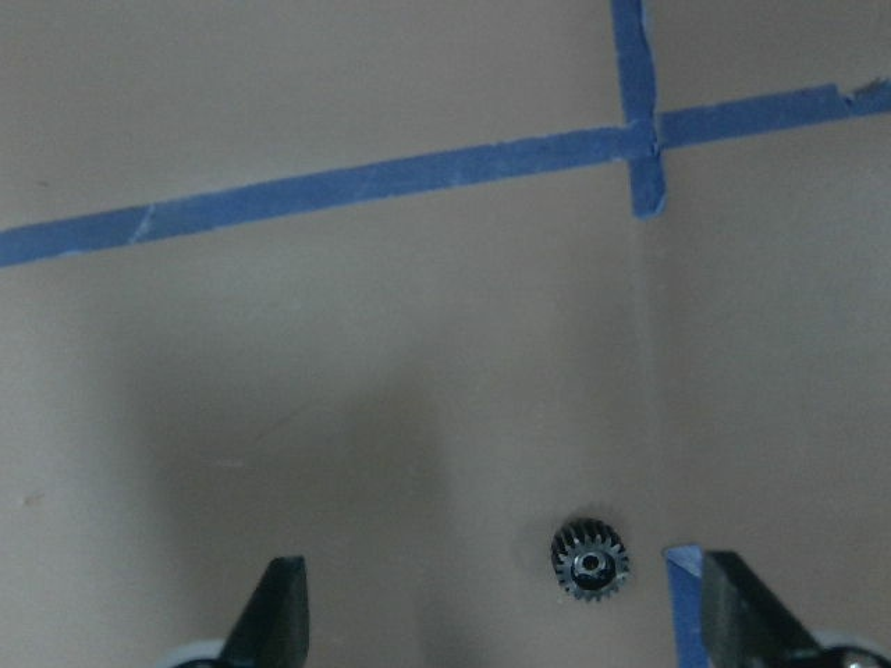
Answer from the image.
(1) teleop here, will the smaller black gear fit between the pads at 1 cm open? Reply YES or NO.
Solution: NO
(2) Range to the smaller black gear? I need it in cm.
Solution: 19.4 cm
